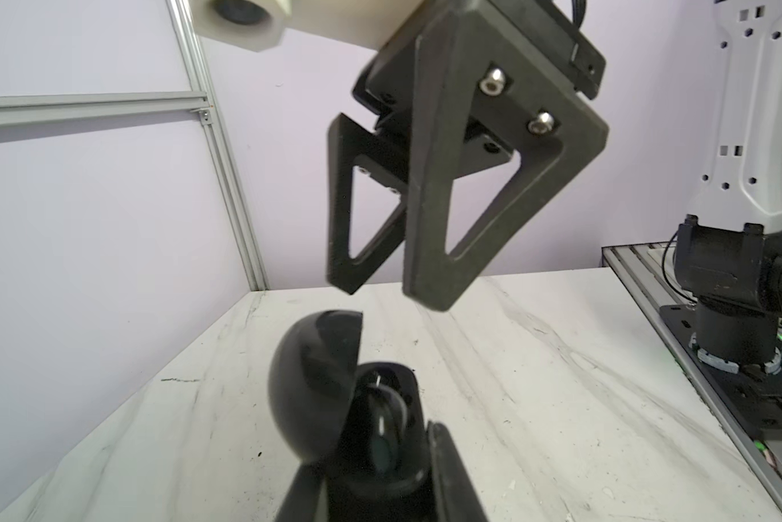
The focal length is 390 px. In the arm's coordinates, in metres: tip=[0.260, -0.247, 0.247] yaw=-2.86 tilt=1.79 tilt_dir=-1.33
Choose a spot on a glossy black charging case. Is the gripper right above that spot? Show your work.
Glossy black charging case: at (314, 384)
Where the gripper would land: (385, 446)
Offset right in the picture ≈ -0.010 m
Offset up in the picture ≈ -0.006 m (measured parallel to the ground, though from here the point appears above the landing spot)
Picture right, in the arm's axes = (cos(yaw), sin(yaw)) = (cos(-2.86), sin(-2.86)) = (-0.961, -0.278)
Picture up, in the arm's axes = (-sin(yaw), cos(yaw)) = (0.278, -0.961)
Move = offset right * picture right + offset up * picture up = -0.010 * (-0.961, -0.278) + (-0.006) * (0.278, -0.961) = (0.008, 0.009) m
Target = tip + move = (0.260, -0.247) + (0.008, 0.009) = (0.268, -0.238) m
Length of the move = sqrt(0.008^2 + 0.009^2) = 0.012 m
Lined up (within 0.02 m)? 0.012 < 0.02, so yes
